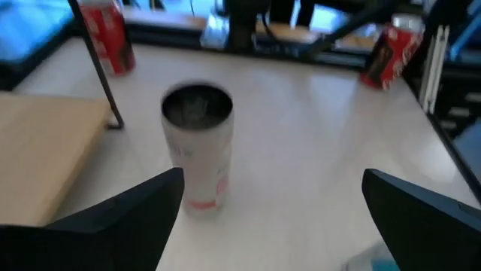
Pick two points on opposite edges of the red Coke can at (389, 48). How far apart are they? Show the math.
Physical span ~ 6.3 cm
Edge pixels: (377, 42), (409, 59)
Apparent span = sqrt((409 - 377)**2 + (59 - 42)**2) = 36 px
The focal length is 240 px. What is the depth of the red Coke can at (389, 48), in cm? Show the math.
Distance from the camera = focal length * physical span / apparent span = 240 * 6.3 / 36 = 42.0 cm
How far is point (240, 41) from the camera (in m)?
0.494
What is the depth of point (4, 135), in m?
0.279
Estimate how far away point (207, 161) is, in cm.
19.8
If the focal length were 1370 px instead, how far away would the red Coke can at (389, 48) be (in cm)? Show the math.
Distance from the camera = focal length * physical span / apparent span = 1370 * 6.3 / 36 = 239.8 cm
